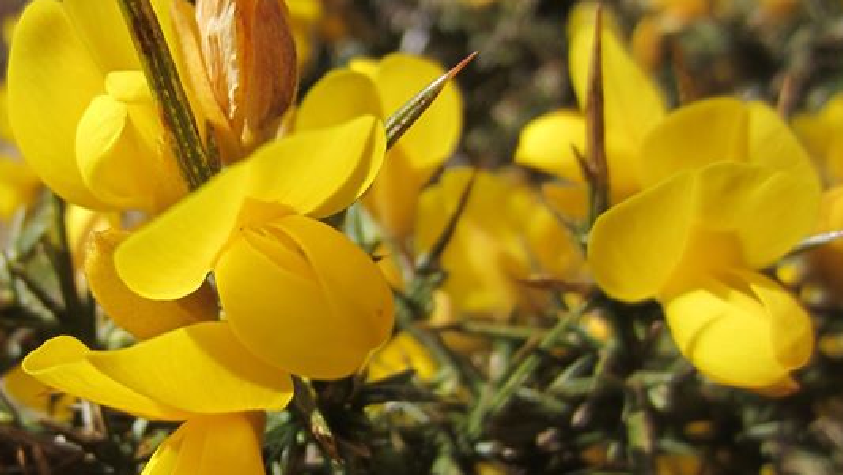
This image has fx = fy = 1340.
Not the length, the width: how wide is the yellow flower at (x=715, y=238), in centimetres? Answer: Roughly 1.5 cm.
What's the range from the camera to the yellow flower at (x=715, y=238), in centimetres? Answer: I'd say 9.2 cm.
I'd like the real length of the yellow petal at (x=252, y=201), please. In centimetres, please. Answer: Roughly 1.6 cm at its longest.
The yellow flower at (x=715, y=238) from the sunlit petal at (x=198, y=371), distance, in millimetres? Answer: Best guess: 39 mm.
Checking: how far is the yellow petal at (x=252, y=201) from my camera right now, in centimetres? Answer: Looks like 7.7 cm.
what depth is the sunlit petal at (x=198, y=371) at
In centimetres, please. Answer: Estimated at 7.6 cm.
